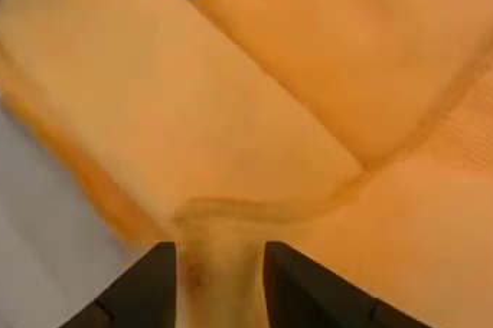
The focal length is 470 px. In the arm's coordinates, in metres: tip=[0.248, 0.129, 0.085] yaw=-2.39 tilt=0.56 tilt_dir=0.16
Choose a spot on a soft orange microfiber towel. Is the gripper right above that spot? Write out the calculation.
Soft orange microfiber towel: pixel (456, 220)
Where the gripper would land: (298, 222)
Error right in the image ≈ 0.051 m
Error up in the image ≈ 0.002 m
Image right, in the arm's axes = (cos(yaw), sin(yaw)) = (cos(-2.39), sin(-2.39)) = (-0.731, -0.683)
Image up, in the arm's axes = (-sin(yaw), cos(yaw)) = (0.683, -0.731)
Move = error right × image right + error up × image up = 0.051 × (-0.731, -0.683) + 0.002 × (0.683, -0.731) = (-0.036, -0.036) m
Target = tip + move = (0.248, 0.129) + (-0.036, -0.036) = (0.212, 0.093) m
Length of the move = √((-0.036)² + (-0.036)²) = 0.051 m
Lined up (within 0.02 m)? 0.051 ≥ 0.02, so no
